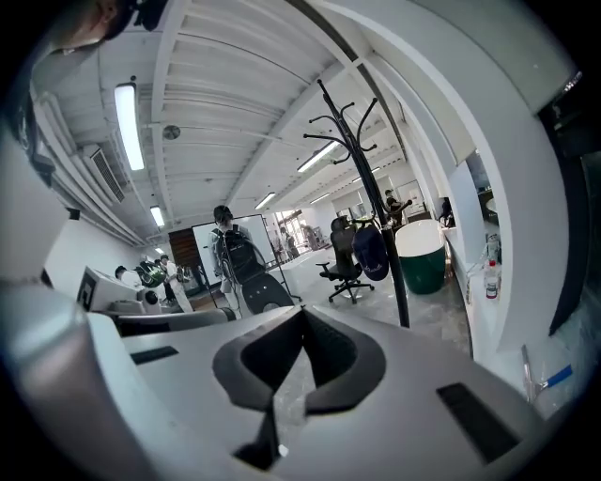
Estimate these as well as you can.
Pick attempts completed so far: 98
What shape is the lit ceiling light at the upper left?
A long, narrow rectangle
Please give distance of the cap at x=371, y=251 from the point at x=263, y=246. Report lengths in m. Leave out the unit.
2.21
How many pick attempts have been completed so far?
98 pick attempts
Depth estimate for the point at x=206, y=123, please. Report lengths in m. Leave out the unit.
1.43
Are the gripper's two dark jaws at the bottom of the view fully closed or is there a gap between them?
There is a gap between them.
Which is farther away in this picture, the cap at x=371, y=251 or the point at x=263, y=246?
point at x=263, y=246
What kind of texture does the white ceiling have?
Ribbed, with parallel ridges
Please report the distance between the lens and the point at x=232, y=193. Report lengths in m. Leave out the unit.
3.69
